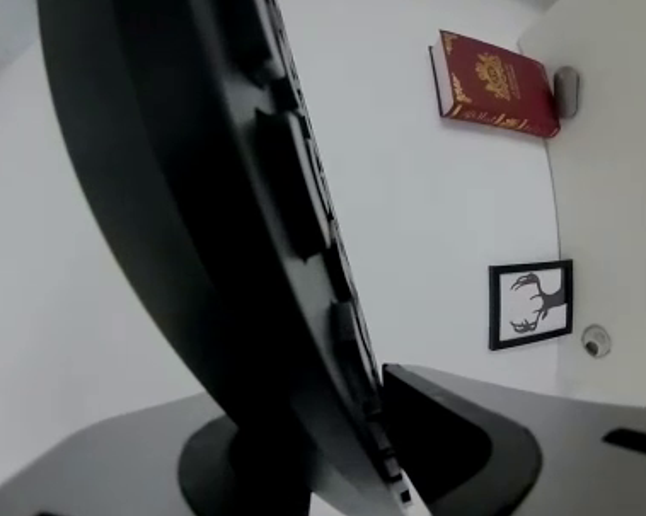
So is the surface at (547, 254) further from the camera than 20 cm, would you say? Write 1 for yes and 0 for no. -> 1
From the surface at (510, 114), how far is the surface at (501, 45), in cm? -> 23.0 cm
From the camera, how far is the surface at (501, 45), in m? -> 0.379 m
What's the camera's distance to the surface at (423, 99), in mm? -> 372 mm
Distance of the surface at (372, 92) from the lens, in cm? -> 36.6 cm
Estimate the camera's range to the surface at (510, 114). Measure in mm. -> 344 mm
